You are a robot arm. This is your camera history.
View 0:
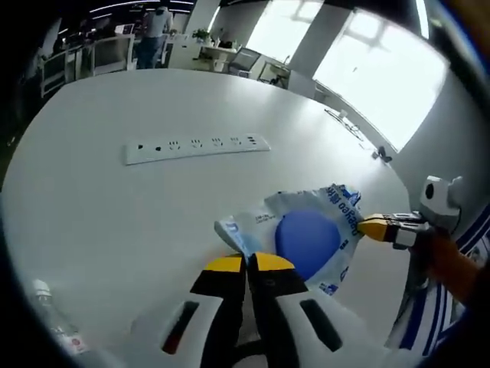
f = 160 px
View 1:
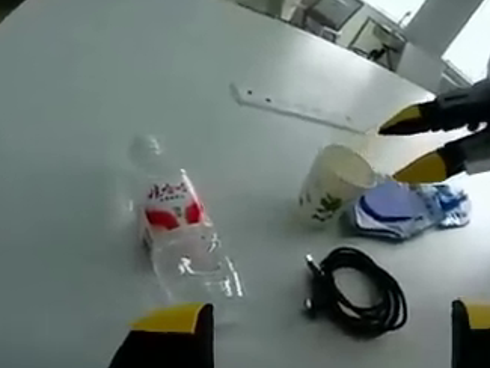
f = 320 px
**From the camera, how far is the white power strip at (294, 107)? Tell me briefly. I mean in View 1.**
About 22 inches.

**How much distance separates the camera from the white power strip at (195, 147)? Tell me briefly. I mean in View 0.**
About 11 inches from the camera.

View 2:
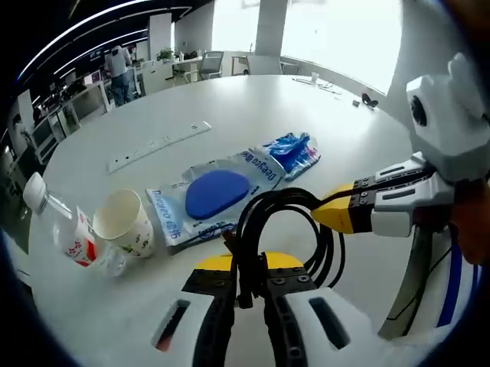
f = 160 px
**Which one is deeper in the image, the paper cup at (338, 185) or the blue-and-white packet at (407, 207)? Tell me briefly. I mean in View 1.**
The blue-and-white packet is farther.

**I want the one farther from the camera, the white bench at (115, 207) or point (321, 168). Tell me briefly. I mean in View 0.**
Point (321, 168) is deeper.

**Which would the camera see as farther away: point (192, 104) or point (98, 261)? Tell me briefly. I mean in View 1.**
Point (192, 104) is further away.

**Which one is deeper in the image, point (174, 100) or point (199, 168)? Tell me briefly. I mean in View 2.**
Point (174, 100) is the farther one.

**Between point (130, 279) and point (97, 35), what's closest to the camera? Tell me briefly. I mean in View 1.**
I'd say point (130, 279).

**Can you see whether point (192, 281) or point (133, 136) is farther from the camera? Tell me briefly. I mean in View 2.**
Point (133, 136) is the more distant one.

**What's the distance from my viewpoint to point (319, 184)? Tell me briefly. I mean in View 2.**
Around 12 inches.

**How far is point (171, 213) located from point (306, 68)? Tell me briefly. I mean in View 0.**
~116 inches

